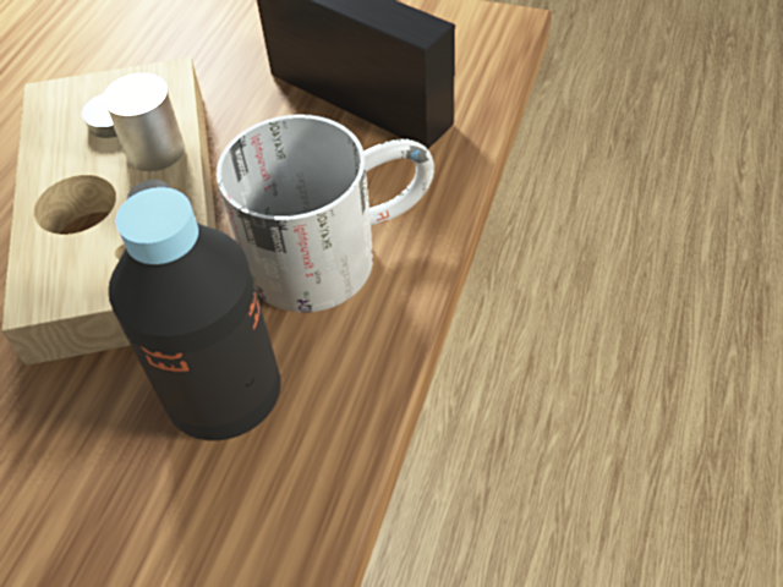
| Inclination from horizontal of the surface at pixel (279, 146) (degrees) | 90 |
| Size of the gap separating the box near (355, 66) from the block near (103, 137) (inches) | 2.0 |
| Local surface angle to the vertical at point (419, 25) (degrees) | 90 |
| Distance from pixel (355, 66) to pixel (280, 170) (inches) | 3.9 |
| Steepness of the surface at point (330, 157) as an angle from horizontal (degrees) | 90 |
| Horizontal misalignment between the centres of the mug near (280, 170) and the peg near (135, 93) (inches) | 4.4 |
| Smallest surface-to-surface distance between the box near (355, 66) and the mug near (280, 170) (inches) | 2.1 |
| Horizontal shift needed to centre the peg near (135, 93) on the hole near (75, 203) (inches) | 2.3 |
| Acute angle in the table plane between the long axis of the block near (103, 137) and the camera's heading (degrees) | 8 |
